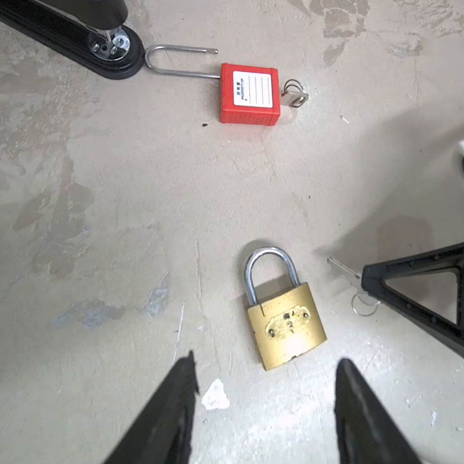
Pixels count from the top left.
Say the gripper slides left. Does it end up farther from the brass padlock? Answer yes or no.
yes
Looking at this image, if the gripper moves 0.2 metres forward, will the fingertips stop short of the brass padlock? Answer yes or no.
no
